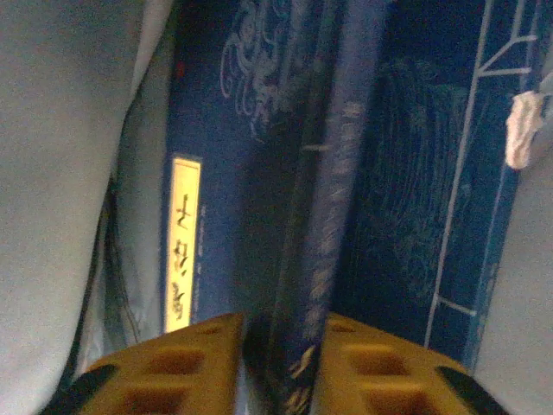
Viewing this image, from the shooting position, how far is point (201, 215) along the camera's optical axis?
129mm

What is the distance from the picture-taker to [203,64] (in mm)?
124

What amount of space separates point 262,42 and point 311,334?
3.04 inches

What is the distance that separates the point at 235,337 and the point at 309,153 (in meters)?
0.05

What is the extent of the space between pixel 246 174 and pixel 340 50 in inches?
1.87

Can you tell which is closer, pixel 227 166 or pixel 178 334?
pixel 178 334

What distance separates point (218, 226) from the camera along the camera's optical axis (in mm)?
118

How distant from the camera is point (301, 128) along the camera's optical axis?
0.257 feet

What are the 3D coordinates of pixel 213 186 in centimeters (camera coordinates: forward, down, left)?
(12.1, -0.7, 2.3)

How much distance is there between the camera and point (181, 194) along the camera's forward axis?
0.460ft

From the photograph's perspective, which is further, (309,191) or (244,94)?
(244,94)

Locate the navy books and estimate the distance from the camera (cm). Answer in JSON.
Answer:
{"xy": [302, 260], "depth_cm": 7.2}

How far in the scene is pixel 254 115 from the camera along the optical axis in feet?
0.32

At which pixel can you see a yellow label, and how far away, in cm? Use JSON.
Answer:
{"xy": [182, 243], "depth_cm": 14.1}

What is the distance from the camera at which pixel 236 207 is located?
108mm

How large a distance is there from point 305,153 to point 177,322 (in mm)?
105

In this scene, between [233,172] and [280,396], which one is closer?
[280,396]

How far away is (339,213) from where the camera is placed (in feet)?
0.23

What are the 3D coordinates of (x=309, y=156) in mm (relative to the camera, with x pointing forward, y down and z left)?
(70, -10, -6)
